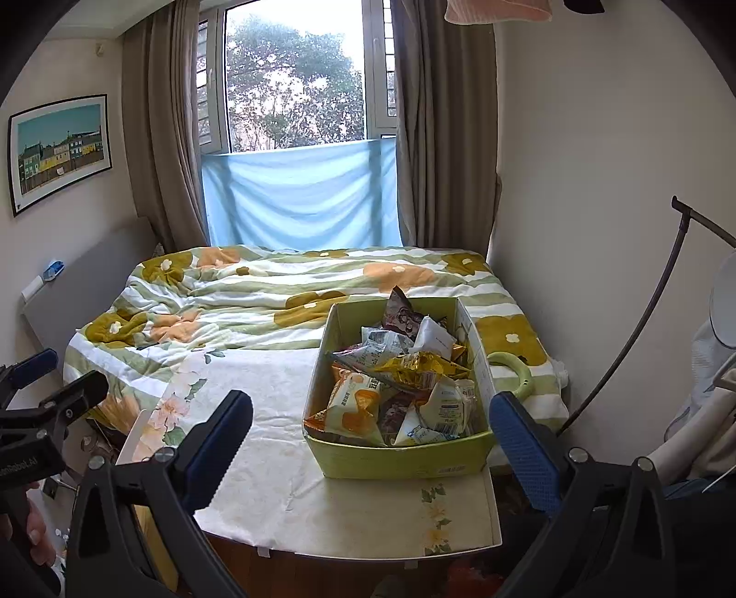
> If you stretched a string from the green cardboard box located at (405,460) straight to the surface at (170,166), how long would it be? A rough figure will do.
About 1.75 m, straight-line.
> Given the pale floral cloth located at (276,414) and the green cardboard box located at (405,460), return the one farther from the camera.
My answer is the pale floral cloth.
> Next: the surface at (513,387) or the surface at (139,212), which is closer to the camera?
I'd say the surface at (513,387).
